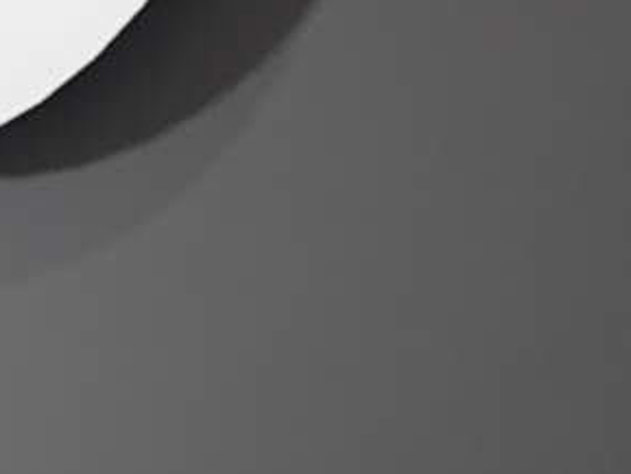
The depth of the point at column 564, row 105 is 24.0 cm.
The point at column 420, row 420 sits 23.6 cm from the camera.
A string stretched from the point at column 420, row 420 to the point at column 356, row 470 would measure 1.5 cm.
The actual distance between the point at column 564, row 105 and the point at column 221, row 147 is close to 7.2 cm.
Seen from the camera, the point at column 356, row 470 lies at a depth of 23.8 cm.
